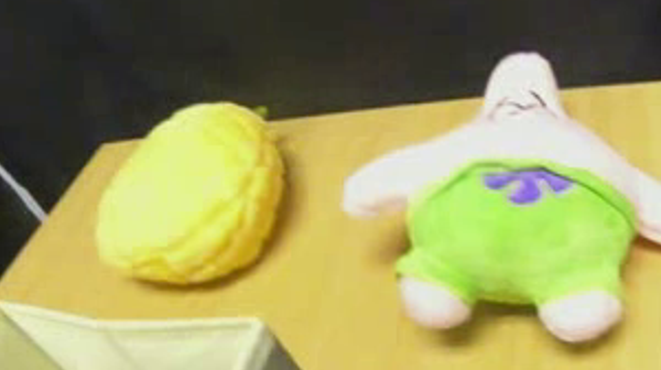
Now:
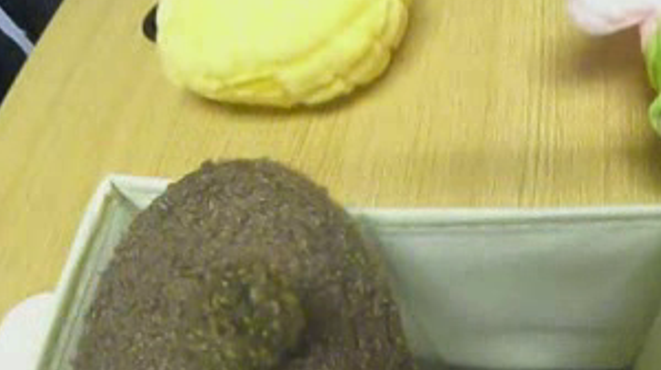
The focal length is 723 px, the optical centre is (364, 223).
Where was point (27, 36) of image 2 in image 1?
[43, 223]
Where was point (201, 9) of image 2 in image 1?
[117, 206]
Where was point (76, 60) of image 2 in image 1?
[62, 243]
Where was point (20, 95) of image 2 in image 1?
[19, 268]
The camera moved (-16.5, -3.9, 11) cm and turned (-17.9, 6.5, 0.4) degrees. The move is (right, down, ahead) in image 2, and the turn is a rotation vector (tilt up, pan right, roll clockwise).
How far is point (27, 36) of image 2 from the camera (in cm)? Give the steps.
In image 1: (43, 223)
Lens distortion: too large to triangulate
Estimated depth ≈ 91.5 cm
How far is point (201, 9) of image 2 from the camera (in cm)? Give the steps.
In image 1: (117, 206)
Lens distortion: too large to triangulate
Estimated depth ≈ 38.1 cm
